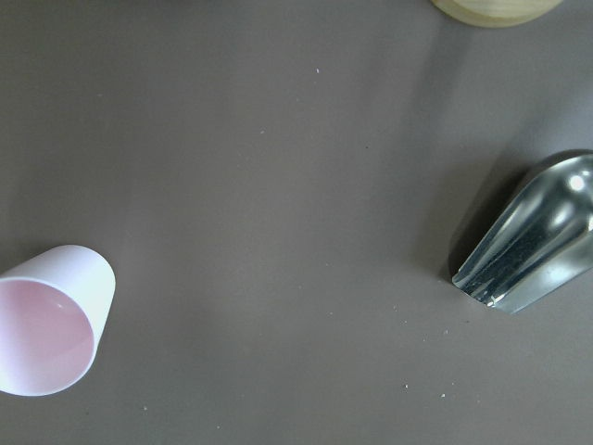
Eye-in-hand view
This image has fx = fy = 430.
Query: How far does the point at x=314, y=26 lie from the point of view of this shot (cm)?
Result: I'd estimate 29.2 cm.
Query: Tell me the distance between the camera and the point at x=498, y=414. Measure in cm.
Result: It's about 42.0 cm away.
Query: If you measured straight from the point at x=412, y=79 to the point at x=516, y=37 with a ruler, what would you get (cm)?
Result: roughly 8.0 cm
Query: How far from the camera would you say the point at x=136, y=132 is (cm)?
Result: It's roughly 30.0 cm from the lens.
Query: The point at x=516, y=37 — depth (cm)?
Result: The camera is 30.8 cm from the point at x=516, y=37.
